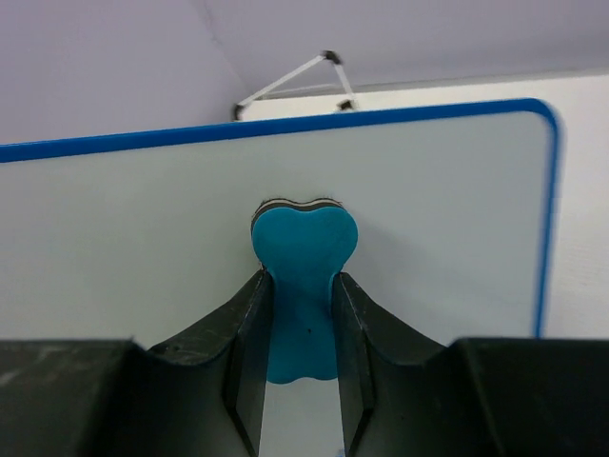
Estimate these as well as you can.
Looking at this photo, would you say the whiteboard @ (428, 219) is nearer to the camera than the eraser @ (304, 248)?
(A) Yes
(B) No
(B) No
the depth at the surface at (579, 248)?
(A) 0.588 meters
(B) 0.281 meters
(B) 0.281 meters
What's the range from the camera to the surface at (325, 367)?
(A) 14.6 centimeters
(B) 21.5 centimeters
(A) 14.6 centimeters
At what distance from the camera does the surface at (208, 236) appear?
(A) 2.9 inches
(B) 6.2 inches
(B) 6.2 inches
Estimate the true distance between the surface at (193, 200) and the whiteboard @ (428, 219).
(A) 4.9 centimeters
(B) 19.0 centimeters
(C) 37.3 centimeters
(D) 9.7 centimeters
(D) 9.7 centimeters
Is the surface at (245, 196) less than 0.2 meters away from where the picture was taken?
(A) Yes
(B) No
(A) Yes
